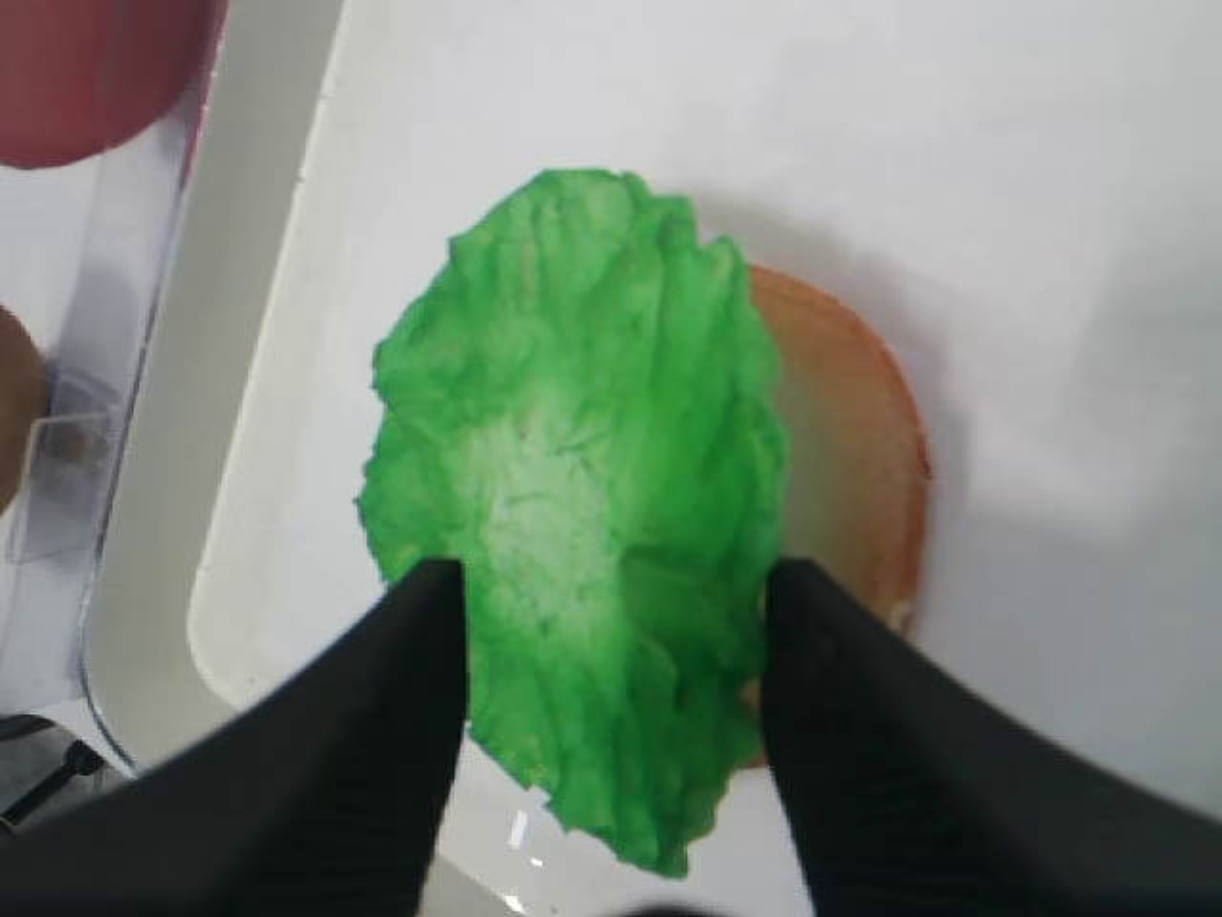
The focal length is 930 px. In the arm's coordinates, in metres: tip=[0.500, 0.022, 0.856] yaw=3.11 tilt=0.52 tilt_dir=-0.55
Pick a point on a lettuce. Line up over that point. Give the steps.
Lettuce: pixel (583, 438)
Spot straight below the gripper: (613, 620)
Offset right in the image ≈ -0.002 m
Offset up in the image ≈ 0.025 m
Image right, in the arm's axes = (cos(yaw), sin(yaw)) = (cos(3.11), sin(3.11)) = (-1.000, 0.032)
Image up, in the arm's axes = (-sin(yaw), cos(yaw)) = (-0.032, -1.000)
Move = offset right × image right + offset up × image up = -0.002 × (-1.000, 0.032) + 0.025 × (-0.032, -1.000) = (0.001, -0.025) m
Goal = tip + move = (0.500, 0.022) + (0.001, -0.025) = (0.501, -0.003) m
Length of the move = √(0.001² + (-0.025)²) = 0.025 m
Lined up before moving (within 0.02 m)? 0.025 ≥ 0.02, so no
